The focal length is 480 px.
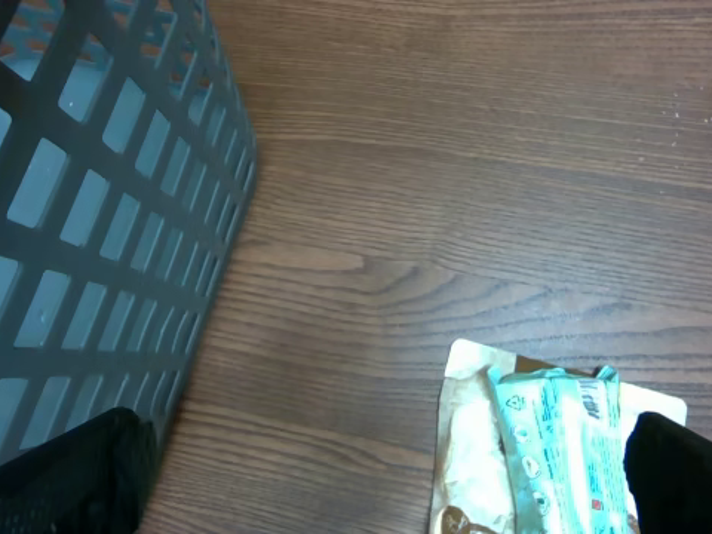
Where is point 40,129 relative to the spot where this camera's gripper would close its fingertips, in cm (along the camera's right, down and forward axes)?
(-10.3, -7.7, 6.1)

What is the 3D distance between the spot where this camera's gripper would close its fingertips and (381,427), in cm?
24.1

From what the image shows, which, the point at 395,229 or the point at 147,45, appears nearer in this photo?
the point at 147,45

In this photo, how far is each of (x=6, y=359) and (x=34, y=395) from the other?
25 mm

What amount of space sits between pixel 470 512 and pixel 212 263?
0.740 feet

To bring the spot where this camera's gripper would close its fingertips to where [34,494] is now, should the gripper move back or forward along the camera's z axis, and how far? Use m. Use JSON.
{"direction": "back", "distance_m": 0.026}

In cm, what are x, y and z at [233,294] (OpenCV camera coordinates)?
(-8.9, 2.0, 35.6)

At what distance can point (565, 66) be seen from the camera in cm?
36.5

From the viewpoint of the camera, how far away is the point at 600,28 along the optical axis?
1.208ft

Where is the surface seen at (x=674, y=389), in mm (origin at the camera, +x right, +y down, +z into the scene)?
(211, 81, 306)

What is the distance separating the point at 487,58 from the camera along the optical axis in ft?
1.23

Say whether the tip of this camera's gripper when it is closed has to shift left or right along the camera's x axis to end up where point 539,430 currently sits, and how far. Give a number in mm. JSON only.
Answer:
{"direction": "right", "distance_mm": 104}

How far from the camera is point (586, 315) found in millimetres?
323

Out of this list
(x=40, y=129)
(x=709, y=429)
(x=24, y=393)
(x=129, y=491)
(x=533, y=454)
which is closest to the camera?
(x=129, y=491)

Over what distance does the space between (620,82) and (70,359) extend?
0.40 meters

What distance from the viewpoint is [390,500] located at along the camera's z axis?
313mm

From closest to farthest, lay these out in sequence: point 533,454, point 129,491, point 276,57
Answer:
point 129,491 < point 533,454 < point 276,57

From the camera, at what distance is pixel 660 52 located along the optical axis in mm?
358

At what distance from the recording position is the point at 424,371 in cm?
32.8

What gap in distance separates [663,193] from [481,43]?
0.589 ft

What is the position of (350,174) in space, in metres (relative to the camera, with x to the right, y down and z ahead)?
(-0.004, -0.070, 0.366)

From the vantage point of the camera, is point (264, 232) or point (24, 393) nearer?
point (24, 393)

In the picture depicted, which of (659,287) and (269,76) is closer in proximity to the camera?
(659,287)

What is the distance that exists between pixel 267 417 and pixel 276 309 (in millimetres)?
75

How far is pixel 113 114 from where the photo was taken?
0.617 ft

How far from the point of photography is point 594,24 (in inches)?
14.57

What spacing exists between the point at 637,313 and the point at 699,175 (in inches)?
4.47
